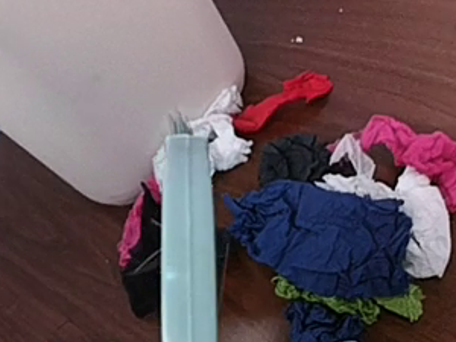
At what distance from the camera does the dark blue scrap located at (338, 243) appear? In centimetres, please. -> 26.7cm
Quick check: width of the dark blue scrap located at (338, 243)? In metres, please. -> 0.057m
